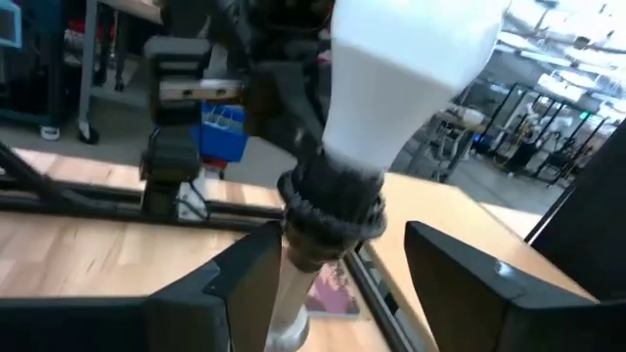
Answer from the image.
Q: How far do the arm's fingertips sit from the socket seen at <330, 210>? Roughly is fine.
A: 0.03 m
